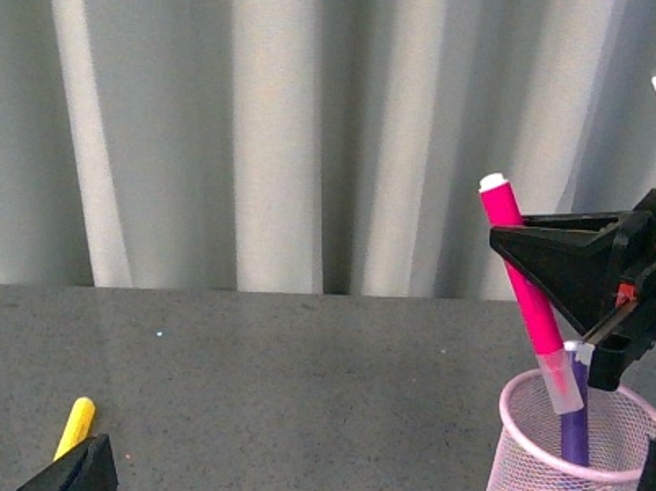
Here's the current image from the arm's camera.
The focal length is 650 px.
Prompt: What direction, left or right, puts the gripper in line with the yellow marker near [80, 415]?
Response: Left

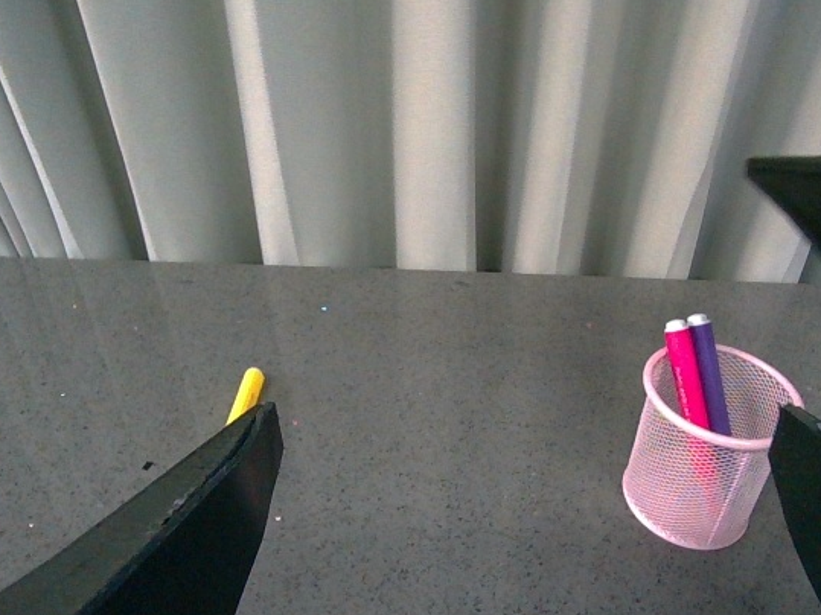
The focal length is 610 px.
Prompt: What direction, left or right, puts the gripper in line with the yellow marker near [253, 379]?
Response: Left

